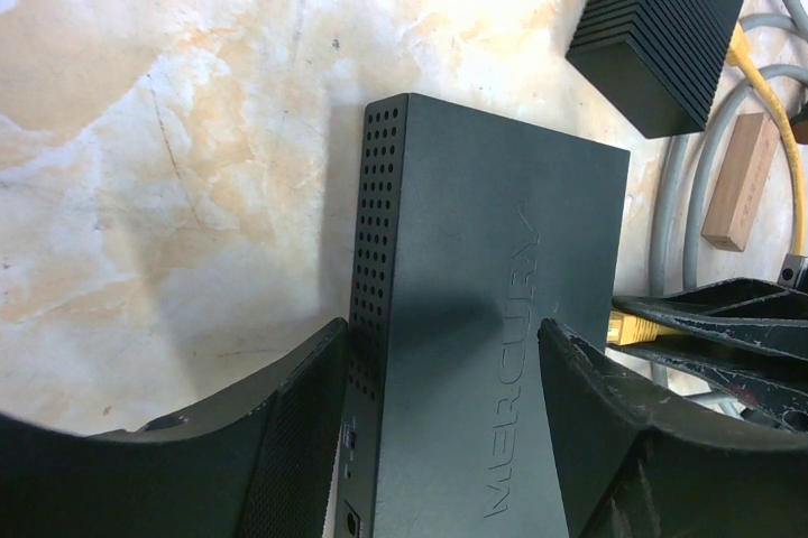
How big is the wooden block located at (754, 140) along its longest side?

0.078 meters.

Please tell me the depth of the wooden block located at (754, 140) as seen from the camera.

Maybe 0.265 meters.

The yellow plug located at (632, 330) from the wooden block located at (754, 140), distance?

Straight line: 0.141 meters.

